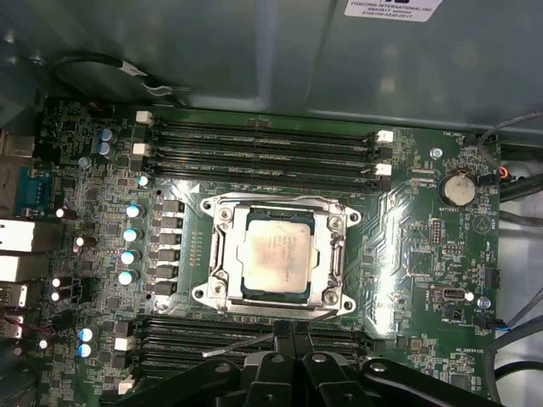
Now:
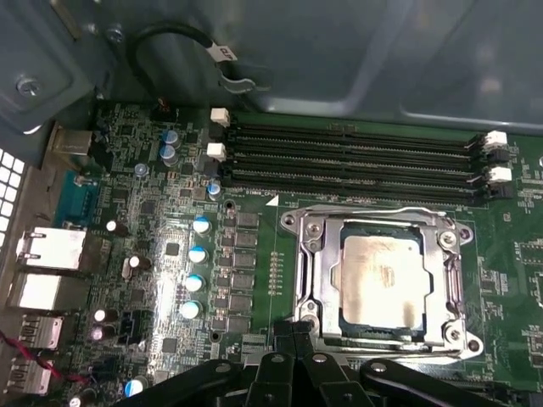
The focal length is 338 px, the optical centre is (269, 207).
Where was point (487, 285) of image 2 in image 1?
[367, 259]
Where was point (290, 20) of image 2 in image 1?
[182, 49]
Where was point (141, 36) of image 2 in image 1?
[58, 64]
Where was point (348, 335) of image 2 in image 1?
[247, 297]
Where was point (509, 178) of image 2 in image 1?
[388, 173]
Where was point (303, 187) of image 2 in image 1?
[220, 177]
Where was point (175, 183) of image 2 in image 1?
[113, 174]
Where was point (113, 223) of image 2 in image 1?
[61, 211]
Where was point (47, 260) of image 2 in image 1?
[7, 245]
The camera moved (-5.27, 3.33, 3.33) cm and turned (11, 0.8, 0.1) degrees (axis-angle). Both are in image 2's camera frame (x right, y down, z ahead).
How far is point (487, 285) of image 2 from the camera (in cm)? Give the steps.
In image 1: (367, 259)
Lens distortion: small
With the camera's turn undone = (367, 259) rotated by (-11, -0.8, -0.1) degrees = (367, 328)
Disparity in x = 367 - 487 = -120 px
Pixels from centre = 367 - 269 = 98 px
Depth = (focal length * move right - pixels from centre * move ahead) / disparity = (338 * (-5.27) - 98 * 3.33) / (-120) = (-1781.26 - 326.34) / (-120) = -2107.6 / (-120) = 17.6 cm
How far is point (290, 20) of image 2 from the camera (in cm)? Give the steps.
In image 1: (182, 49)
Lens distortion: small
With the camera's turn undone = (182, 49) rotated by (-11, -0.8, -0.1) degrees = (183, 122)
Disparity in x = 183 - 290 = -107 px
Pixels from centre = 183 - 269 = -86 px
Depth = (focal length * move right - pixels from centre * move ahead) / disparity = (338 * (-5.27) - (-86) * 3.33) / (-107) = (-1781.26 - (-286.38)) / (-107) = -1494.88 / (-107) = 14.0 cm
